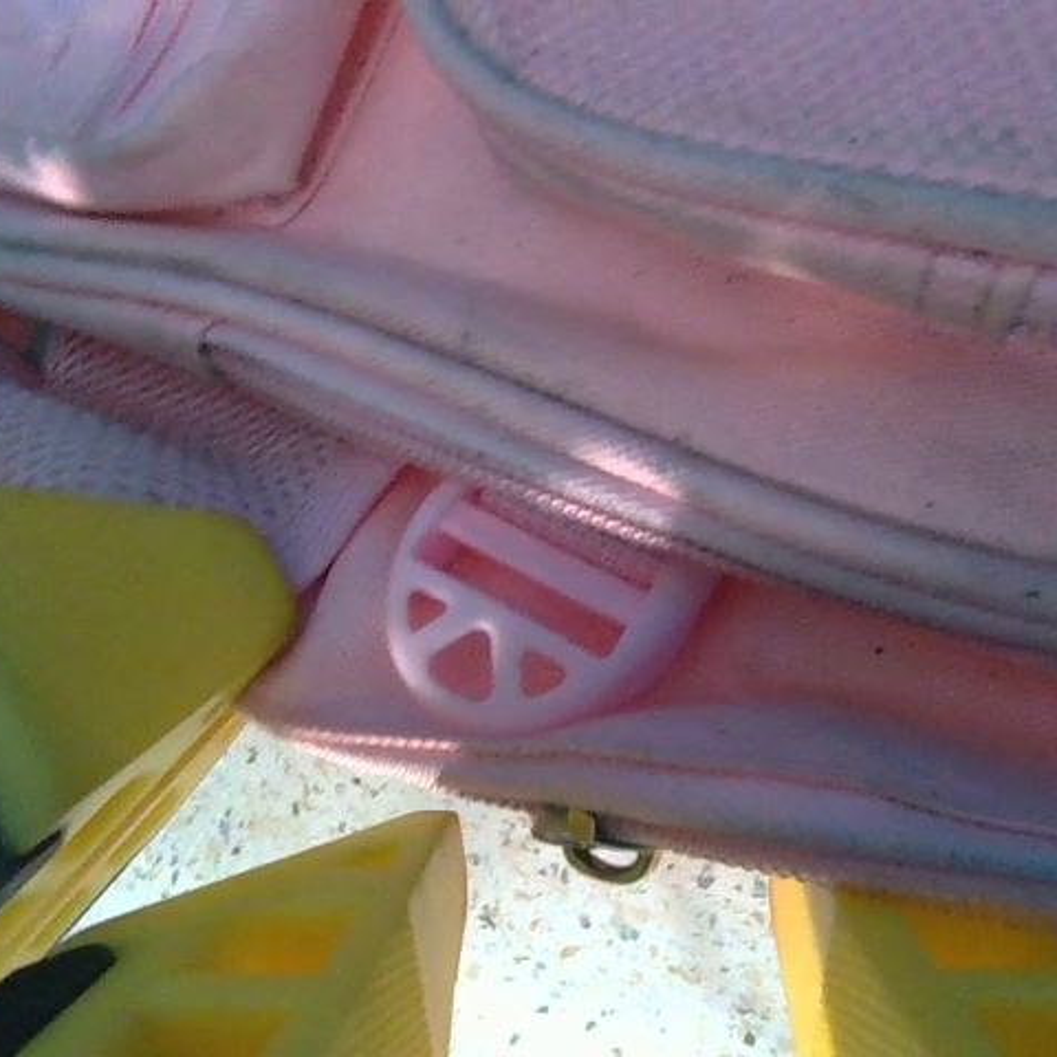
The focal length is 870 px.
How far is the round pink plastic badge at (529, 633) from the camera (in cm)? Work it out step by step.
True size ≈ 1.9 cm
Endpoints: (494, 732), (560, 550)
Size in pixels = √((560 − 494)² + (732 − 550)²) = 194 px
Distance from the camera = focal length × true size ÷ size in pixels = 870 × 1.9 ÷ 194 = 8.5 cm
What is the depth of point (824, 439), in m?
0.08
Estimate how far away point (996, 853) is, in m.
0.07
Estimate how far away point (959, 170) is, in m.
0.07
